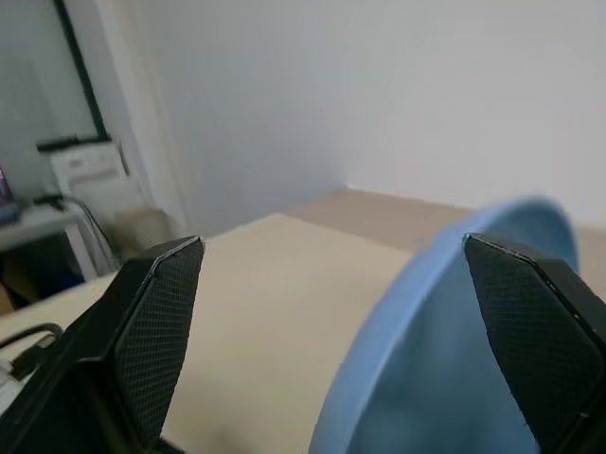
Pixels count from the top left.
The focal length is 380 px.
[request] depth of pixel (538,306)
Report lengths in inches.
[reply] 2.8 inches
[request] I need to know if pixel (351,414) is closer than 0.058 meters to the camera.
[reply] nope
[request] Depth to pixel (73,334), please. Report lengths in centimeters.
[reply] 5.9 centimeters
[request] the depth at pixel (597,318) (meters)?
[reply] 0.061 meters
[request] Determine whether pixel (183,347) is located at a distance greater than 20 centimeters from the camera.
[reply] nope
